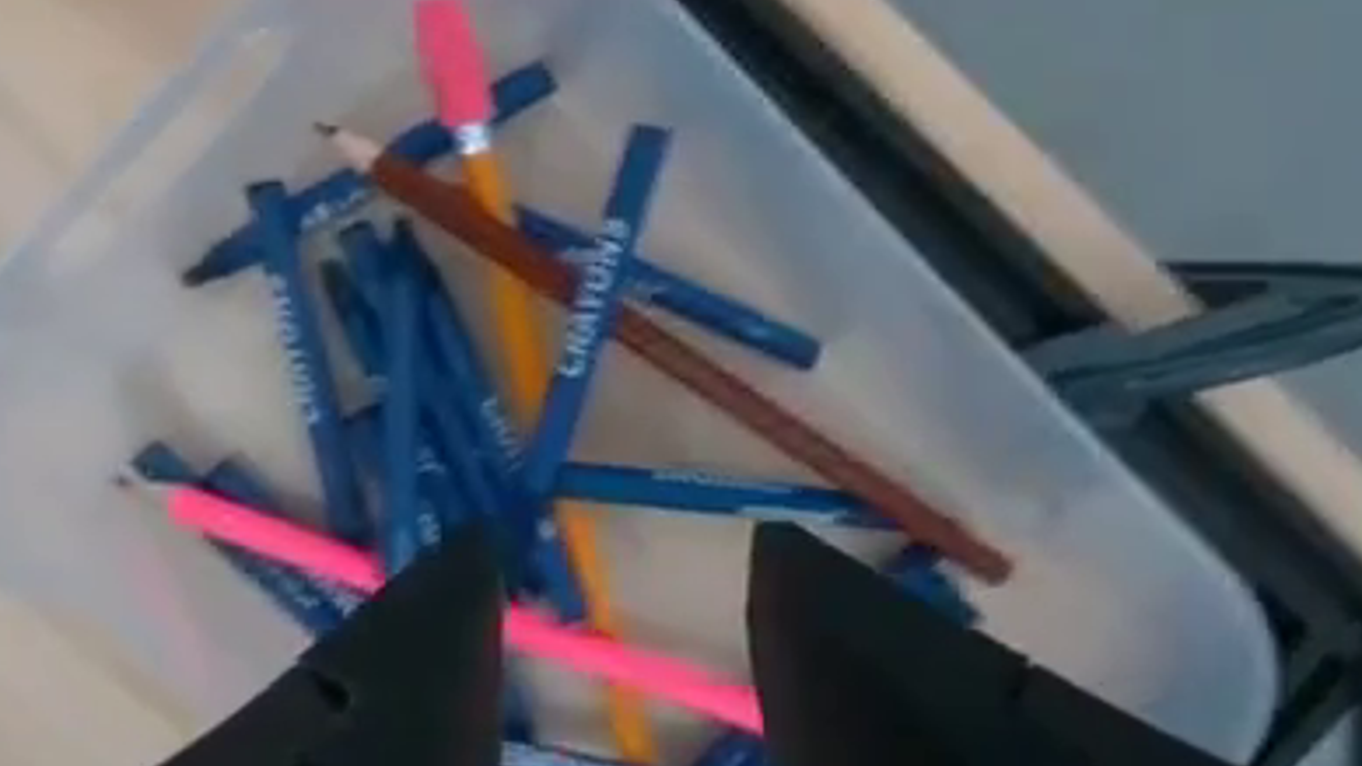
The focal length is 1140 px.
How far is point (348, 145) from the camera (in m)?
0.23
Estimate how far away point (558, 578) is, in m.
0.24
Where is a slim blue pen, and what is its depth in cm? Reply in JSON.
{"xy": [271, 204], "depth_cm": 23.1}
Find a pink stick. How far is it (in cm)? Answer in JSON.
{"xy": [232, 522], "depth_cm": 23.7}
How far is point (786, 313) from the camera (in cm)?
25.4
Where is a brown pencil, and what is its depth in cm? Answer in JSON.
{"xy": [425, 194], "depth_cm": 22.6}
